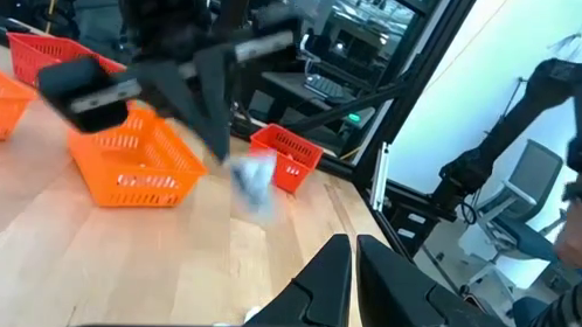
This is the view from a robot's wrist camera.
I'd like the distance from the camera to the spot at (406, 166). Answer: 3262 mm.
Which is more close to camera, the spot at (285, 133) or the spot at (420, 307)? Answer: The spot at (420, 307).
If I'm looking through this camera, how far away is the spot at (420, 4)? Answer: 3060 mm.
Seen from the camera, which is farther off, the spot at (108, 178) or the spot at (26, 243)? Answer: The spot at (108, 178).
depth of the spot at (52, 165) Answer: 414 mm.
